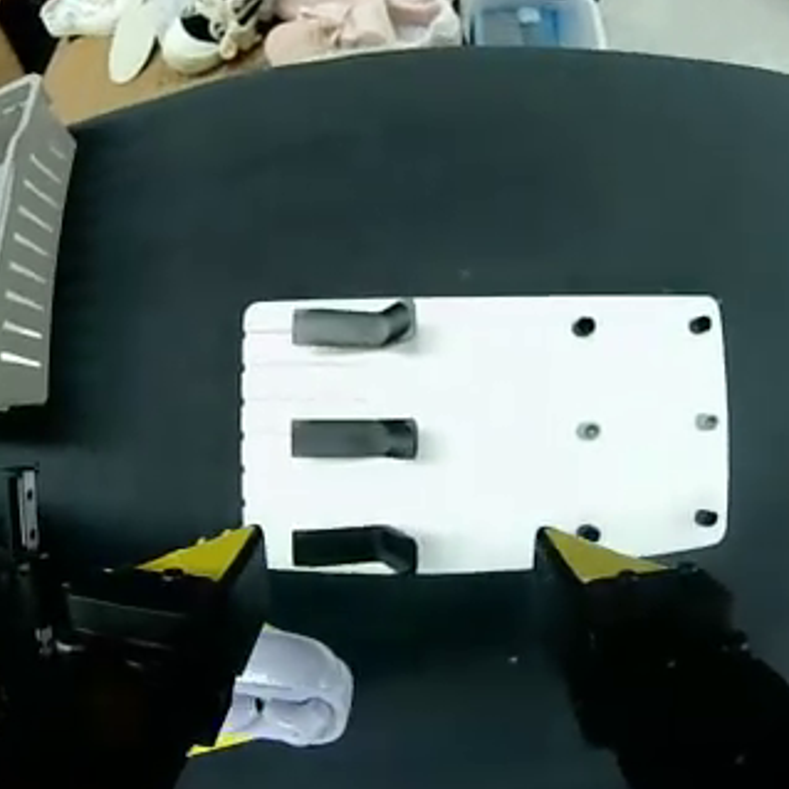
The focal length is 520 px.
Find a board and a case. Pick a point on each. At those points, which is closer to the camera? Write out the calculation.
Board: at (639, 436), depth ~ 28.4 cm
Case: at (288, 686), depth ~ 12.2 cm
Depths: 12.2 < 28.4
Closer: case
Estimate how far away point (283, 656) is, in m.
0.122
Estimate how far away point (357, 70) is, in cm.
34.3
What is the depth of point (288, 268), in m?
0.319
